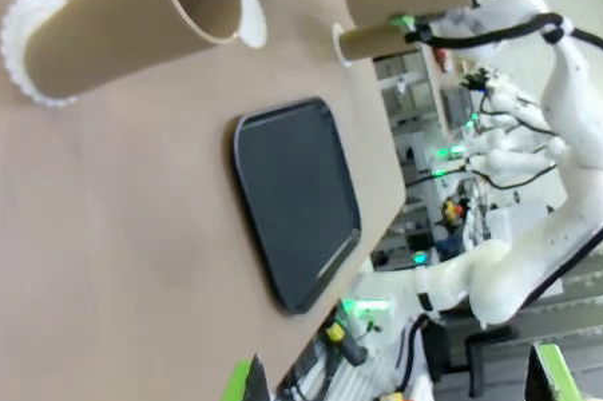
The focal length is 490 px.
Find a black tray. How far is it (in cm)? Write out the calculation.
Pixel: (301, 206)
Edge pixels: (274, 109), (324, 288)
Size in pixels = √((324 - 274)² + (288 - 109)²) = 186 px
Physical size ≈ 26.4 cm
Distance from the camera = focal length × physical size / size in pixels = 490 × 26.4 / 186 = 69.5 cm
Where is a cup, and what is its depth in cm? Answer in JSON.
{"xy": [165, 4], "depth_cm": 24.2}
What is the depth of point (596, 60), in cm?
460.1
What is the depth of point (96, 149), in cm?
36.1
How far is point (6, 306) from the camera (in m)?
0.25
